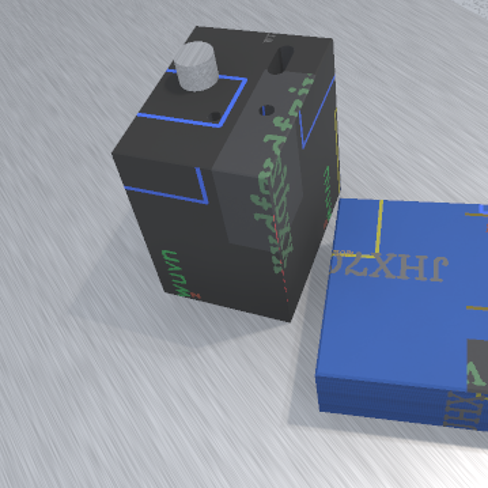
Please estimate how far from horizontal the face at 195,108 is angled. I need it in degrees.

0

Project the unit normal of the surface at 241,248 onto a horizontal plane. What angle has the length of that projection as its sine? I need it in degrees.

90

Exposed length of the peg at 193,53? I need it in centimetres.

1

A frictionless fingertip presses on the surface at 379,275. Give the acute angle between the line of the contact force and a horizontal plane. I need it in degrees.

90

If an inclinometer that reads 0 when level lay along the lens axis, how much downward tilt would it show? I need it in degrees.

50

